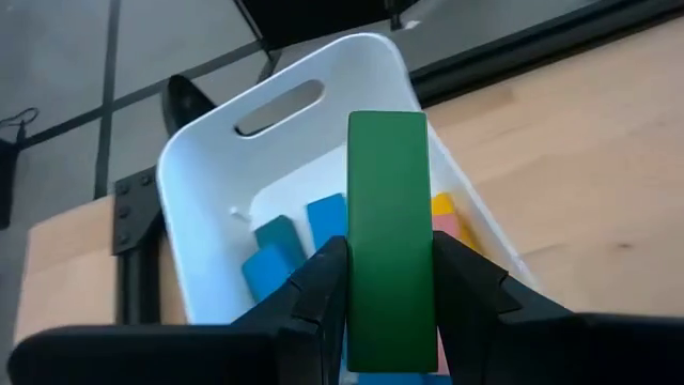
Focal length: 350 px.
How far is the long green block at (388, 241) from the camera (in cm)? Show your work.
Actual span ≈ 2.3 cm
Edges: (347, 241), (432, 241)
Span in the image = 432 − 347 = 85 px
Distance = focal length × actual span ÷ span in the image = 350 × 2.3 ÷ 85 = 9.5 cm
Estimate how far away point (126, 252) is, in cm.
24.4
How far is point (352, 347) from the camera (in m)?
0.088
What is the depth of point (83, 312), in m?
0.263
